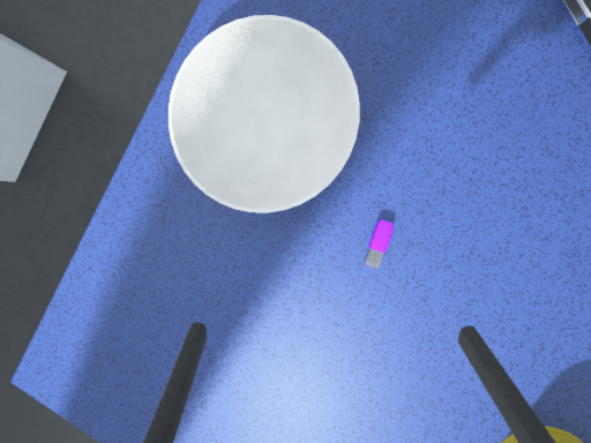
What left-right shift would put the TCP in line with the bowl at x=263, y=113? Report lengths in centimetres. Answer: left: 4.2 cm
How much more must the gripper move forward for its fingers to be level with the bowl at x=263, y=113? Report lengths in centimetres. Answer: 22.1 cm
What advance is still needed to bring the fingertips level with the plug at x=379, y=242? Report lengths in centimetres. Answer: 16.1 cm
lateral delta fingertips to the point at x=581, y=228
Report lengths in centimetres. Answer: right: 21.8 cm
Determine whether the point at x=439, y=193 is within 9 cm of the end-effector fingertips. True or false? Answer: false
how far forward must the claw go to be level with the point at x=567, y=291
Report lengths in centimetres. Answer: 14.1 cm
